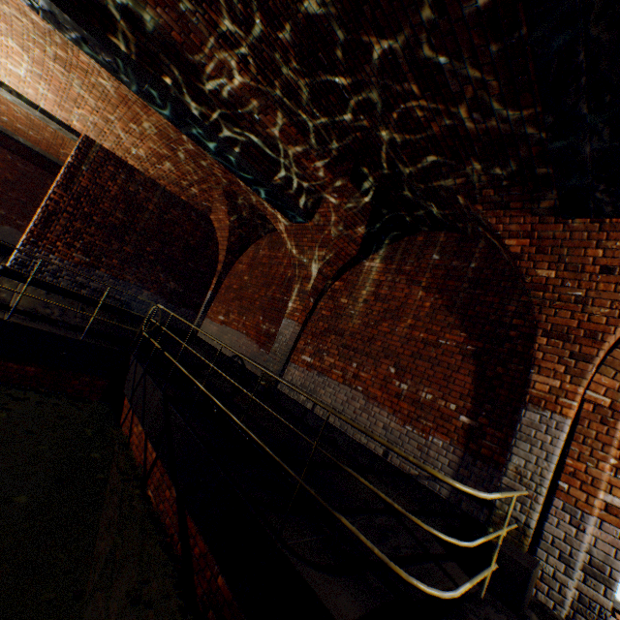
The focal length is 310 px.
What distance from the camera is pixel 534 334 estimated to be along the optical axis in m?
3.95

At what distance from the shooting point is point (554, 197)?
137 inches

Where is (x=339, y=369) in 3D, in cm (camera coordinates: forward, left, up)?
(612, -58, -118)

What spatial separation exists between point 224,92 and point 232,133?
70cm

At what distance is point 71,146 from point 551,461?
1457cm

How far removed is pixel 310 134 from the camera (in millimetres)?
4664

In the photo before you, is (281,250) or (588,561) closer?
(588,561)

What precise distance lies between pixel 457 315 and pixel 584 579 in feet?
10.7

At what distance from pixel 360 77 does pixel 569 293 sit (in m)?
3.48

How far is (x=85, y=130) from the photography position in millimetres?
7680

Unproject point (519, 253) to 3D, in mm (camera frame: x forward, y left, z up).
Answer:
(3994, -2702, 730)

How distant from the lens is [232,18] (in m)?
3.43

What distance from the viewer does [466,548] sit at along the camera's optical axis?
3.61m

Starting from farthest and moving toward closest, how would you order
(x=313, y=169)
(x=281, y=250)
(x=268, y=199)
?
1. (x=281, y=250)
2. (x=268, y=199)
3. (x=313, y=169)

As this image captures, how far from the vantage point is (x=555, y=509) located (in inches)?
133

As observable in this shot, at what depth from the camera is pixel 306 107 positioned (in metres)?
4.21

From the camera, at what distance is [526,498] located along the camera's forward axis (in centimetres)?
351

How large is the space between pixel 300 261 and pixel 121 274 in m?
5.42

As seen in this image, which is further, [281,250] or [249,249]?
[249,249]

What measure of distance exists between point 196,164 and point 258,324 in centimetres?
426

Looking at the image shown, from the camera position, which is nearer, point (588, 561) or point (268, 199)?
point (588, 561)

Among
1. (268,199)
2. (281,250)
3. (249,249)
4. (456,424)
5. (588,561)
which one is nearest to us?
(588,561)

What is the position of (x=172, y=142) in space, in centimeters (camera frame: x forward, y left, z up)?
(695, 307, 374)
